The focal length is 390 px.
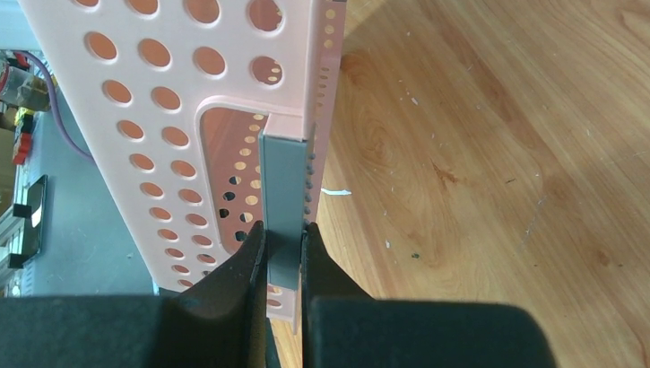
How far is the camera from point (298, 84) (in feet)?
0.317

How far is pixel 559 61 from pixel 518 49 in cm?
3.0

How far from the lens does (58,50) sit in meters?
0.100

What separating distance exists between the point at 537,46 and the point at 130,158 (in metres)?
0.295

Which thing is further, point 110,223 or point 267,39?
point 110,223

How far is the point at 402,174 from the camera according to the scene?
1.075ft

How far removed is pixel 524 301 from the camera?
25.8cm

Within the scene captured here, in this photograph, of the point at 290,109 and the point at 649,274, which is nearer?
the point at 290,109

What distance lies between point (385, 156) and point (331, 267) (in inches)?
9.83

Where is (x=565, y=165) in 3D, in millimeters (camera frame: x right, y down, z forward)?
(160, -12, 265)

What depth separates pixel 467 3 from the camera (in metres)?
0.334

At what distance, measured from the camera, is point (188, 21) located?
3.51 inches

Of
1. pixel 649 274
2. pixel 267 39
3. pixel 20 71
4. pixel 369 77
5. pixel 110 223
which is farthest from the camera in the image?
pixel 20 71

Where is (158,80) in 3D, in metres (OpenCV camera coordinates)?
(-0.046, -0.028, 0.103)

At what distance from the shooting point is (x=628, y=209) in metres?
0.242

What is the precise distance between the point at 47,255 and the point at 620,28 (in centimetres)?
81.7

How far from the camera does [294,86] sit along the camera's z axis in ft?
0.319

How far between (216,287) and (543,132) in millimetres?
269

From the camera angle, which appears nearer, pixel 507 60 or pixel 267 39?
pixel 267 39

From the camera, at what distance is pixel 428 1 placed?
1.168 ft

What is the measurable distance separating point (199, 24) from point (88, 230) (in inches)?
24.40

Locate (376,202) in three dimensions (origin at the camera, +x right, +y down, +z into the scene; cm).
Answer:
(4.3, 1.6, 33.4)

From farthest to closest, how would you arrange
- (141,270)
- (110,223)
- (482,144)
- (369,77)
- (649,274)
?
1. (110,223)
2. (141,270)
3. (369,77)
4. (482,144)
5. (649,274)
